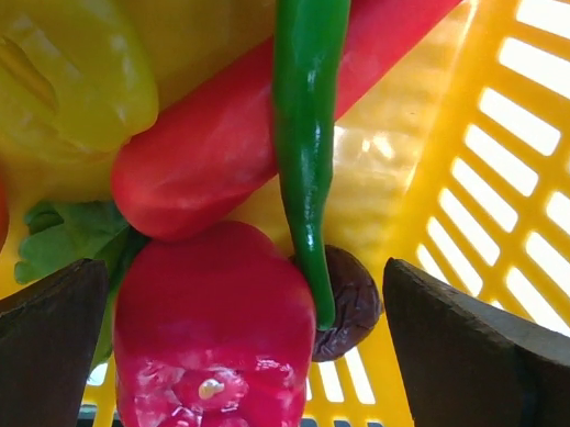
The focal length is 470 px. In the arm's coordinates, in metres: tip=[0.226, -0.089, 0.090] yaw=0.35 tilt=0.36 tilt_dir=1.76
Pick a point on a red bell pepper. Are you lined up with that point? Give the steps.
Red bell pepper: at (210, 349)
Going straight down, the gripper lands at: (233, 183)
Gap right in the picture ≈ -0.010 m
Gap up in the picture ≈ -0.016 m
Picture right, in the arm's axes = (cos(yaw), sin(yaw)) = (cos(0.35), sin(0.35)) = (0.939, 0.343)
Picture up, in the arm's axes = (-sin(yaw), cos(yaw)) = (-0.343, 0.939)
Move = gap right × picture right + gap up × picture up = -0.010 × (0.939, 0.343) + (-0.016) × (-0.343, 0.939) = (-0.004, -0.018) m
Goal = tip + move = (0.226, -0.089) + (-0.004, -0.018) = (0.222, -0.107) m
Distance to move = √((-0.004)² + (-0.018)²) = 0.018 m
Lined up (within 0.02 m)? 0.018 < 0.02, so yes
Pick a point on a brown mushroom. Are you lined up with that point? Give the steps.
Brown mushroom: at (349, 301)
Going straight down, the gripper lands at: (233, 183)
Gap right in the picture ≈ 0.045 m
Gap up in the picture ≈ -0.036 m
Picture right, in the arm's axes = (cos(yaw), sin(yaw)) = (cos(0.35), sin(0.35)) = (0.939, 0.343)
Picture up, in the arm's axes = (-sin(yaw), cos(yaw)) = (-0.343, 0.939)
Move = gap right × picture right + gap up × picture up = 0.045 × (0.939, 0.343) + (-0.036) × (-0.343, 0.939) = (0.055, -0.018) m
Goal = tip + move = (0.226, -0.089) + (0.055, -0.018) = (0.281, -0.107) m
Distance to move = √(0.055² + (-0.018)²) = 0.058 m
Lined up (within 0.02 m)? 0.058 ≥ 0.02, so no
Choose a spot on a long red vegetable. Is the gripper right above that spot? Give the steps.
Long red vegetable: at (237, 139)
Going straight down, the gripper lands at: (233, 183)
Gap right in the picture ≈ 0.001 m
Gap up in the picture ≈ 0.034 m
Picture right, in the arm's axes = (cos(yaw), sin(yaw)) = (cos(0.35), sin(0.35)) = (0.939, 0.343)
Picture up, in the arm's axes = (-sin(yaw), cos(yaw)) = (-0.343, 0.939)
Move = gap right × picture right + gap up × picture up = 0.001 × (0.939, 0.343) + 0.034 × (-0.343, 0.939) = (-0.011, 0.032) m
Goal = tip + move = (0.226, -0.089) + (-0.011, 0.032) = (0.215, -0.057) m
Distance to move = √((-0.011)² + 0.032²) = 0.034 m
Lined up (within 0.02 m)? 0.034 ≥ 0.02, so no
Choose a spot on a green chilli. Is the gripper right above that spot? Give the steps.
Green chilli: at (308, 107)
Going straight down, the gripper lands at: (233, 183)
Gap right in the picture ≈ 0.020 m
Gap up in the picture ≈ 0.049 m
Picture right, in the arm's axes = (cos(yaw), sin(yaw)) = (cos(0.35), sin(0.35)) = (0.939, 0.343)
Picture up, in the arm's axes = (-sin(yaw), cos(yaw)) = (-0.343, 0.939)
Move = gap right × picture right + gap up × picture up = 0.020 × (0.939, 0.343) + 0.049 × (-0.343, 0.939) = (0.002, 0.053) m
Goal = tip + move = (0.226, -0.089) + (0.002, 0.053) = (0.228, -0.036) m
Distance to move = √(0.002² + 0.053²) = 0.053 m
Lined up (within 0.02 m)? 0.053 ≥ 0.02, so no
